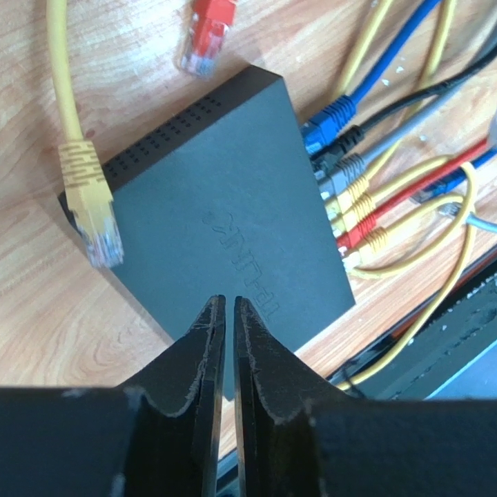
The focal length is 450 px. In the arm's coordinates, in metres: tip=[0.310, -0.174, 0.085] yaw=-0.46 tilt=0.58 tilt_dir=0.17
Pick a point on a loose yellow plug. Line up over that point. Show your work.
Loose yellow plug: at (94, 212)
Spot straight below the gripper: (171, 240)
Offset right in the picture ≈ -0.032 m
Offset up in the picture ≈ 0.026 m
Picture right, in the arm's axes = (cos(yaw), sin(yaw)) = (cos(-0.46), sin(-0.46)) = (0.896, -0.444)
Picture up, in the arm's axes = (-sin(yaw), cos(yaw)) = (0.444, 0.896)
Move = offset right · picture right + offset up · picture up = -0.032 · (0.896, -0.444) + 0.026 · (0.444, 0.896) = (-0.017, 0.038) m
Target = tip + move = (0.310, -0.174) + (-0.017, 0.038) = (0.293, -0.136) m
Length of the move = √((-0.017)² + 0.038²) = 0.042 m
Lined up before the move (within 0.02 m)? 0.042 ≥ 0.02, so no
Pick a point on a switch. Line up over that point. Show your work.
Switch: at (219, 217)
Spot straight below the gripper: (171, 240)
Offset right in the picture ≈ 0.023 m
Offset up in the picture ≈ 0.006 m
Picture right, in the arm's axes = (cos(yaw), sin(yaw)) = (cos(-0.46), sin(-0.46)) = (0.896, -0.444)
Picture up, in the arm's axes = (-sin(yaw), cos(yaw)) = (0.444, 0.896)
Move = offset right · picture right + offset up · picture up = 0.023 · (0.896, -0.444) + 0.006 · (0.444, 0.896) = (0.023, -0.005) m
Target = tip + move = (0.310, -0.174) + (0.023, -0.005) = (0.333, -0.179) m
Length of the move = √(0.023² + (-0.005)²) = 0.024 m
Lined up before the move (within 0.02 m)? 0.024 ≥ 0.02, so no
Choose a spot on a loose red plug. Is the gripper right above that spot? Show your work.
Loose red plug: at (208, 41)
Spot straight below the gripper: (171, 240)
Offset right in the picture ≈ 0.028 m
Offset up in the picture ≈ 0.074 m
Picture right, in the arm's axes = (cos(yaw), sin(yaw)) = (cos(-0.46), sin(-0.46)) = (0.896, -0.444)
Picture up, in the arm's axes = (-sin(yaw), cos(yaw)) = (0.444, 0.896)
Move = offset right · picture right + offset up · picture up = 0.028 · (0.896, -0.444) + 0.074 · (0.444, 0.896) = (0.058, 0.054) m
Target = tip + move = (0.310, -0.174) + (0.058, 0.054) = (0.368, -0.120) m
Length of the move = √(0.058² + 0.054²) = 0.079 m
Lined up (within 0.02 m)? 0.079 ≥ 0.02, so no
